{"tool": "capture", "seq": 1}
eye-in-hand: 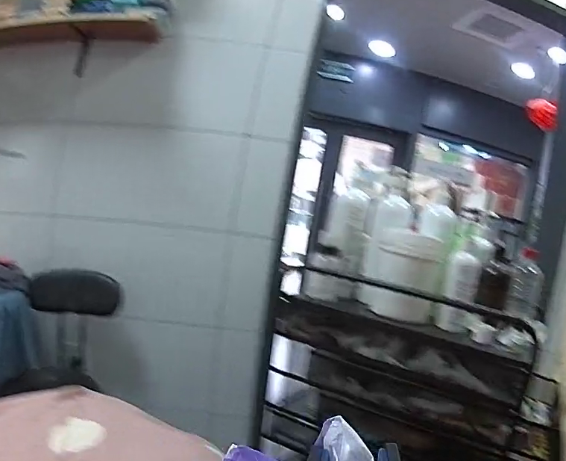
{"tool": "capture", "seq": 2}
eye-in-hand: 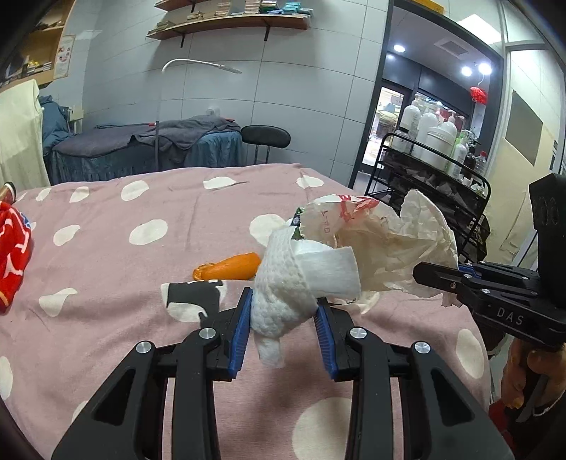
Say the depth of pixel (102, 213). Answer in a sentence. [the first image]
The distance from the camera to pixel (102, 213) is 138 cm.
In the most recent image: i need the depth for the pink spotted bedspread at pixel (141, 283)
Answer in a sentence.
From where the picture was taken, the pink spotted bedspread at pixel (141, 283) is about 21 cm away.
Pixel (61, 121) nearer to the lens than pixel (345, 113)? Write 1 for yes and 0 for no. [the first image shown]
1
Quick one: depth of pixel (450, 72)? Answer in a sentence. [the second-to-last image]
Pixel (450, 72) lies at roughly 422 cm from the camera.
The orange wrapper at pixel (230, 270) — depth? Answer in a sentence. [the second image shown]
The camera depth at the orange wrapper at pixel (230, 270) is 22 cm.
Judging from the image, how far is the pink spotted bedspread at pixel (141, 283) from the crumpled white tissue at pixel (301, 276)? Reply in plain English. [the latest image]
Straight-line distance, the pink spotted bedspread at pixel (141, 283) to the crumpled white tissue at pixel (301, 276): 21 cm.
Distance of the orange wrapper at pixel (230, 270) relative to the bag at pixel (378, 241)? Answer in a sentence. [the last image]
The direct distance between the bag at pixel (378, 241) and the orange wrapper at pixel (230, 270) works out to 15 cm.
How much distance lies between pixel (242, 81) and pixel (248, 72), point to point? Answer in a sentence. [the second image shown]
Measured point to point, pixel (242, 81) and pixel (248, 72) are 7 cm apart.
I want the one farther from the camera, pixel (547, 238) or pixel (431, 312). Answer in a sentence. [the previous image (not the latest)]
Measured from the camera, the farther of pixel (547, 238) and pixel (431, 312) is pixel (547, 238).
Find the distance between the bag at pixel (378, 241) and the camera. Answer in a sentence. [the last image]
The camera depth at the bag at pixel (378, 241) is 16 cm.
